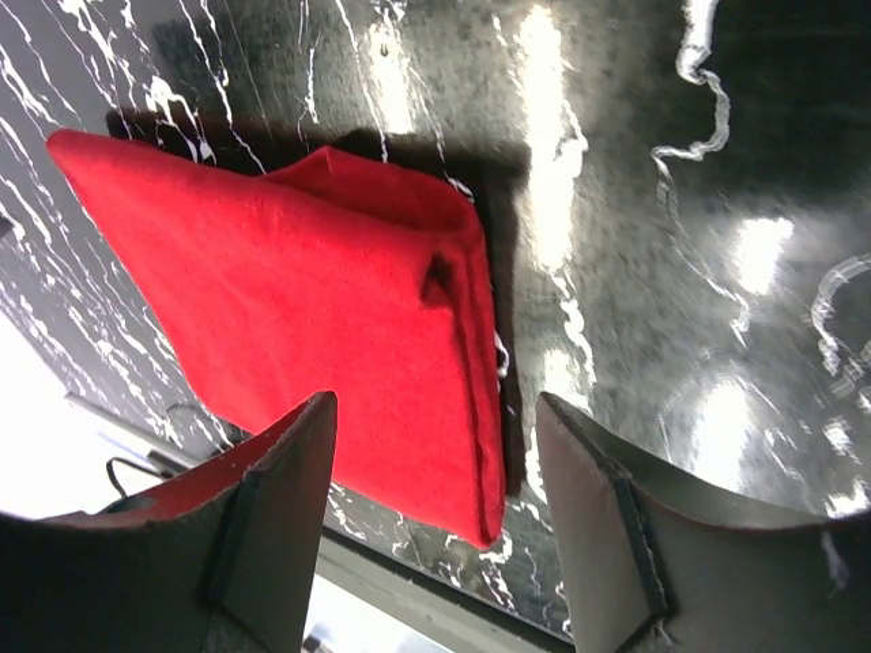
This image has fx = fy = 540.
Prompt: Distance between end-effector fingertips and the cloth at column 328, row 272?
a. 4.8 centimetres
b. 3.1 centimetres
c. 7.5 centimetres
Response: c.

